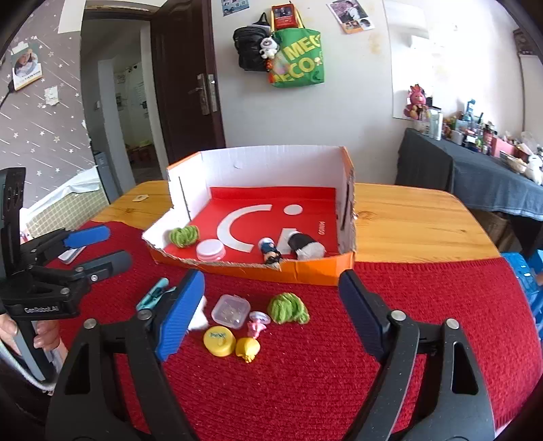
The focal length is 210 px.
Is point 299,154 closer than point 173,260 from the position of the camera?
No

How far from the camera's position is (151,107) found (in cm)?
154.2

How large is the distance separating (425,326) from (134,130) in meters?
5.58

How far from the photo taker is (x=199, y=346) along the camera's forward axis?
0.562 ft

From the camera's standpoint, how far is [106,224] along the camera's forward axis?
40.4 centimetres

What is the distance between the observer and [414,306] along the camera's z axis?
175 mm

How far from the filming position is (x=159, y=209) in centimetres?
44.4

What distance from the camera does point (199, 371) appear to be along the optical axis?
0.15 m

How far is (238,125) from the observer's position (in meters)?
1.43

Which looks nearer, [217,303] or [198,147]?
[217,303]

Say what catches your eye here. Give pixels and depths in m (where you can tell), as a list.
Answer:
- clear case [231, 310]
- yellow duck [248, 348]: 0.154 m
- red mat [305, 390]: 0.127 m
- pink toy [257, 325]: 0.175 m
- blue crate [529, 282]
- open cardboard box [316, 271]: 0.200 m

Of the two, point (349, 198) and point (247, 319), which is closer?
point (247, 319)

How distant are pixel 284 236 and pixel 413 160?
3.414ft

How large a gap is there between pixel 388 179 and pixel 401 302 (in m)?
1.35

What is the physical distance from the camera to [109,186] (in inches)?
86.56

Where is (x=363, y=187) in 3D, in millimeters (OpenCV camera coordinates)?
(216, -67, 448)

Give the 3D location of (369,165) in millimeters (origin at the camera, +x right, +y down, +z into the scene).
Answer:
(682, -351, 1291)
